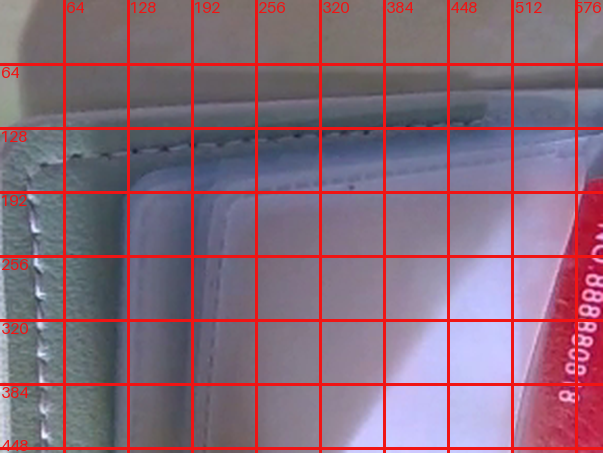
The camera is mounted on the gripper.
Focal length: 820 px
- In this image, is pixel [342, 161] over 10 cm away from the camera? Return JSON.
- {"value": false}
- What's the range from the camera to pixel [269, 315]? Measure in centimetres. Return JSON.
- {"value_cm": 8.2}
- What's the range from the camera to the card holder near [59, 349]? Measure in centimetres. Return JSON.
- {"value_cm": 7.5}
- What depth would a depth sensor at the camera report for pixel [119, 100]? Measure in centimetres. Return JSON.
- {"value_cm": 7.5}
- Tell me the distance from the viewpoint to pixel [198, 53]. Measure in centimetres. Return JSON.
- {"value_cm": 7.8}
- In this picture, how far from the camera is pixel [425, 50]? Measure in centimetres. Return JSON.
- {"value_cm": 9.3}
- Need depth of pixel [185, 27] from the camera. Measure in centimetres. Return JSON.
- {"value_cm": 7.6}
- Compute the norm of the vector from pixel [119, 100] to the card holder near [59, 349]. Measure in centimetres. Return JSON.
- {"value_cm": 2.4}
